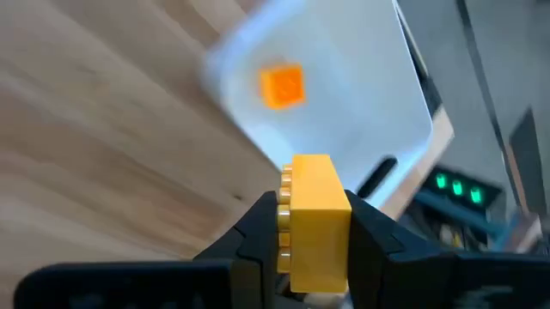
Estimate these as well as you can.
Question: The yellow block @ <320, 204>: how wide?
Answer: Around 1.8 centimeters across.

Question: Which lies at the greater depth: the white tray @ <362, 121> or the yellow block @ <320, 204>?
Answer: The more distant is the white tray.

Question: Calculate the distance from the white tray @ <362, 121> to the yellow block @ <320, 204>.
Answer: It comes to 25.8 centimeters.

